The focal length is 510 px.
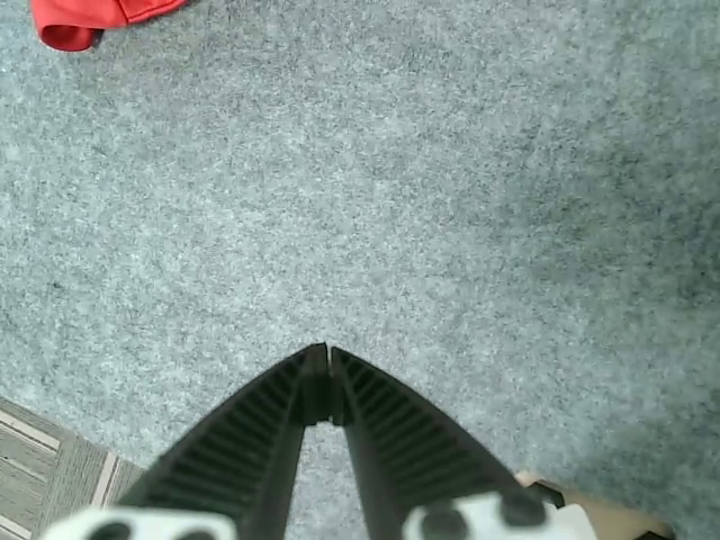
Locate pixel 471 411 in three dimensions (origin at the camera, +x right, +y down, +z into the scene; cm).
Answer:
(5.5, 6.8, 24.7)

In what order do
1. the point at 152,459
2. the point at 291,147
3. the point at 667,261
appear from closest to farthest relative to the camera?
1. the point at 667,261
2. the point at 291,147
3. the point at 152,459

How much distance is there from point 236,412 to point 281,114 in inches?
7.40

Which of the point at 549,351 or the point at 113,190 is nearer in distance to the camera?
the point at 549,351

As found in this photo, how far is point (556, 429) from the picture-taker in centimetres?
23.9

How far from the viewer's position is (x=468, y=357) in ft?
0.810

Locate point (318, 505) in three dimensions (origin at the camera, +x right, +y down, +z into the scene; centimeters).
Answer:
(-2.1, 12.3, 26.8)

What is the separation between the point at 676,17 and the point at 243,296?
0.238 meters

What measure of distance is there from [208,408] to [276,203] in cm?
11.8

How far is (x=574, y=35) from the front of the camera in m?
0.226

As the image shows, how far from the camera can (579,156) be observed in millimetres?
230

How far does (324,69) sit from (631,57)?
13.9cm

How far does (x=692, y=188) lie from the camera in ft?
0.727

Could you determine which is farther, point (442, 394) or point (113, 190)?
point (113, 190)

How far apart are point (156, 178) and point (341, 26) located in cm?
12.4

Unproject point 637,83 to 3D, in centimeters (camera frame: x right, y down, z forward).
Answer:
(12.2, -8.2, 22.3)

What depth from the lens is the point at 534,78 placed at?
0.231 meters

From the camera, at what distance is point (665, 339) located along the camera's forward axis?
22.8 cm

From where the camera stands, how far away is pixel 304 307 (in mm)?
262

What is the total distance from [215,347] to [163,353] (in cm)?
3.1

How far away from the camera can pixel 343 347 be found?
25.9cm

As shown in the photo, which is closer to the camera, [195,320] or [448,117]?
[448,117]

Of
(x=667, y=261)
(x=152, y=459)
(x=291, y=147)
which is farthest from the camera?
(x=152, y=459)
